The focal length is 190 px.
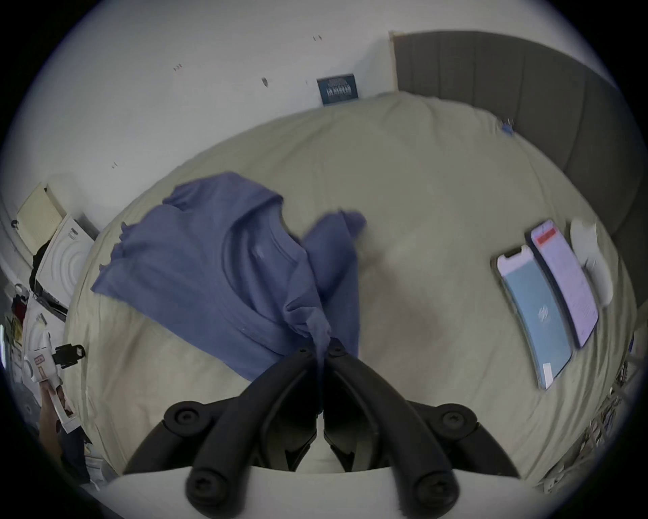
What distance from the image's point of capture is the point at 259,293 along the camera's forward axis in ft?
0.567

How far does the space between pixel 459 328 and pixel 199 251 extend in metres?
0.291

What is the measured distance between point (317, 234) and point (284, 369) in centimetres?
13.7

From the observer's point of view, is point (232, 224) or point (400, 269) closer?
point (400, 269)

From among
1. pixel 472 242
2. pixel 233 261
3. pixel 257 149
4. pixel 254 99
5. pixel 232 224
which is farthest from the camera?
pixel 254 99

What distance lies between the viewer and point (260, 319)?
0.519 ft

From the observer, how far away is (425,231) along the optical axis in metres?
0.176

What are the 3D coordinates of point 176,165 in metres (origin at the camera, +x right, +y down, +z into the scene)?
(-0.769, -0.492, 0.726)

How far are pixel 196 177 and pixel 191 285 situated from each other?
39.7 cm

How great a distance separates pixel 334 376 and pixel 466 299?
13.2 cm

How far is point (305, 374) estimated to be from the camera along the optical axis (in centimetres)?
7.4

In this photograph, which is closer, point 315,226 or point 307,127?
point 315,226

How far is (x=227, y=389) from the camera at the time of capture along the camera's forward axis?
13.0 centimetres

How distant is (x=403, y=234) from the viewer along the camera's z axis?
0.181 meters

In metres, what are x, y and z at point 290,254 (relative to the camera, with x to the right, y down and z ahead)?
(-0.034, -0.006, 0.190)

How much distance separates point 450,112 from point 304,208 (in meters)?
0.473

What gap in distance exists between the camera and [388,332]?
0.136 meters

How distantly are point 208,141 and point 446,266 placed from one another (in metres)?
1.049

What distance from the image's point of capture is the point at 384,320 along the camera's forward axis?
0.142 meters

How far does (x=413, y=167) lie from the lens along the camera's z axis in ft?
0.768

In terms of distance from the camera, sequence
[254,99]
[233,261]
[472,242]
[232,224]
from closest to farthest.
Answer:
[472,242] < [233,261] < [232,224] < [254,99]

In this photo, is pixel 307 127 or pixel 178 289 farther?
pixel 307 127

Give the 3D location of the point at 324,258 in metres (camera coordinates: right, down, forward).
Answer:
(0.000, -0.001, 0.175)
